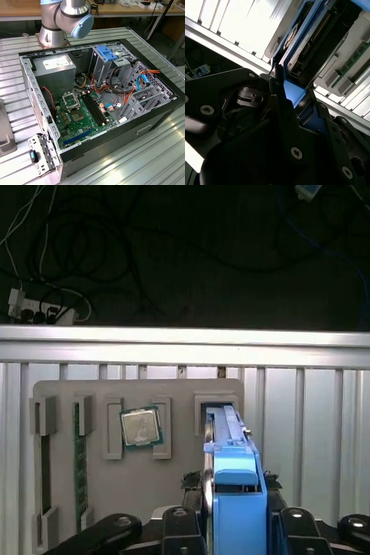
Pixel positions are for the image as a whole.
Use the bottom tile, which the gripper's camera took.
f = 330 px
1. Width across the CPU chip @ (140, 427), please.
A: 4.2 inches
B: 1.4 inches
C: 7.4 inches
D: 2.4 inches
B: 1.4 inches
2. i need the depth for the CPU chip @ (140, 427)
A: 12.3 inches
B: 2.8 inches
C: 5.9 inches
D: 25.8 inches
A: 12.3 inches
